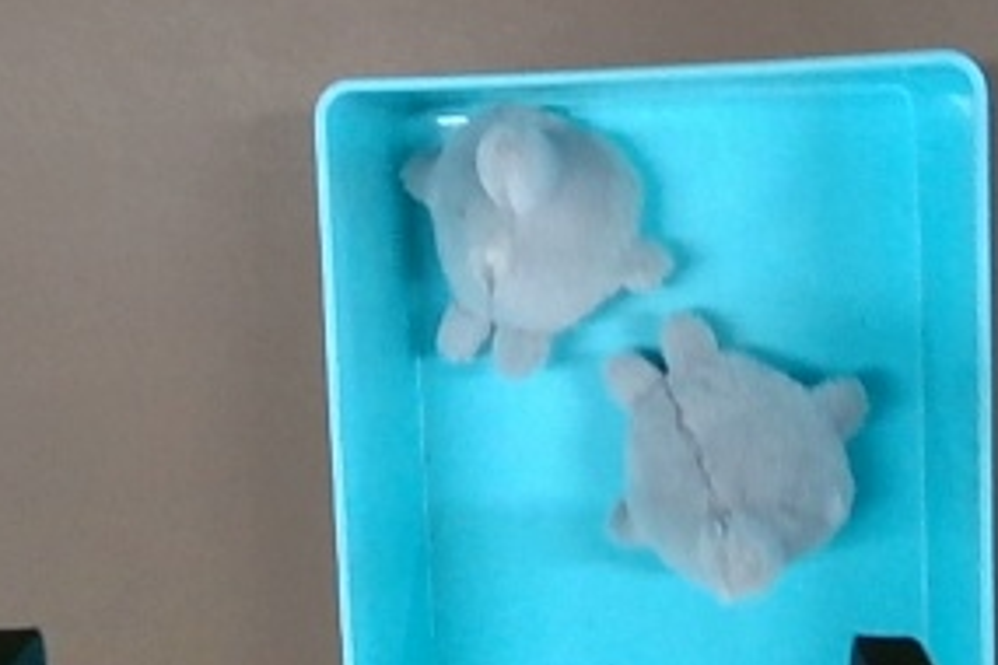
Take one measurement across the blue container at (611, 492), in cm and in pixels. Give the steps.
Actual size ≈ 24.4 cm
Endpoints: (336, 498), (987, 486)
Apparent size = √((987 - 336)² + (498 - 486)²) = 651 px
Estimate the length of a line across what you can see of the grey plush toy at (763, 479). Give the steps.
Actual size ≈ 9.3 cm
Endpoints: (631, 428), (850, 514)
Apparent size = √((850 - 631)² + (514 - 428)²) = 235 px
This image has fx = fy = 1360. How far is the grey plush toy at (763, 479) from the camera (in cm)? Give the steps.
Depth = focal length · actual size / apparent size = 1360 · 9.3 / 235 = 53.8 cm
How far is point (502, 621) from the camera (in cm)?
61.3
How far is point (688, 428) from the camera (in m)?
0.54
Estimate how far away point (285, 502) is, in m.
0.62
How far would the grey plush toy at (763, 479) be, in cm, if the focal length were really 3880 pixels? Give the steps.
Depth = focal length · actual size / apparent size = 3880 · 9.3 / 235 = 153.5 cm
